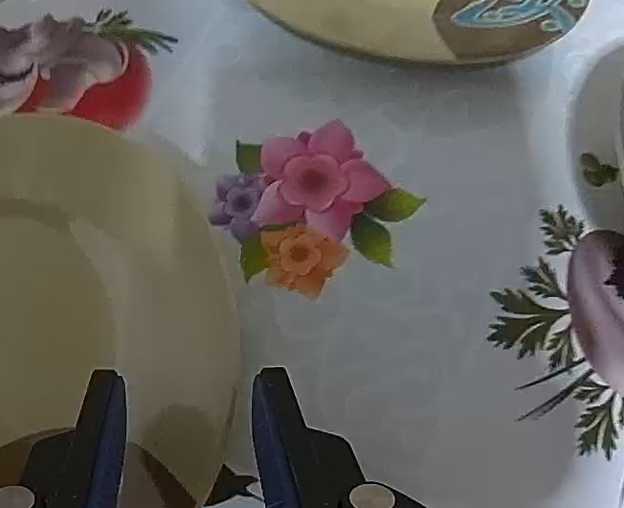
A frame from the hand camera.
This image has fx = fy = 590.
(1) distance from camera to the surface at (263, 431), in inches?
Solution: 4.2
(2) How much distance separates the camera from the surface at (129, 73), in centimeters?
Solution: 19.3
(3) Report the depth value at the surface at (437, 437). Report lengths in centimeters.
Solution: 14.5
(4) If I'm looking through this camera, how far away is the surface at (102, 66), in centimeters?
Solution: 19.5
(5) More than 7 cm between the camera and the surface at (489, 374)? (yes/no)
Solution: yes
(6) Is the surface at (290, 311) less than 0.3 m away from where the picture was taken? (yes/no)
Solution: yes
